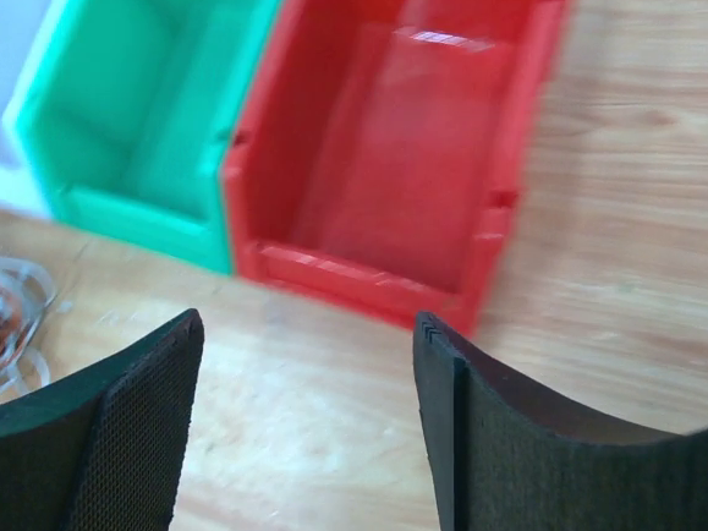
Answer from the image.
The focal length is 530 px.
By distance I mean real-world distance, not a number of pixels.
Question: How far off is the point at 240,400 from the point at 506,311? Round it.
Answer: Around 15cm.

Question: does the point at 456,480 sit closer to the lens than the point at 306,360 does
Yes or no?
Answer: yes

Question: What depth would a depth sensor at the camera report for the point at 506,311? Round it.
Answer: 27cm or so.

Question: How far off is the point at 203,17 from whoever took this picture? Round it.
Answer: 34cm from the camera.

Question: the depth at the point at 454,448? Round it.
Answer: Roughly 10cm from the viewpoint.

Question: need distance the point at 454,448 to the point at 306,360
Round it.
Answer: I'd say 18cm.

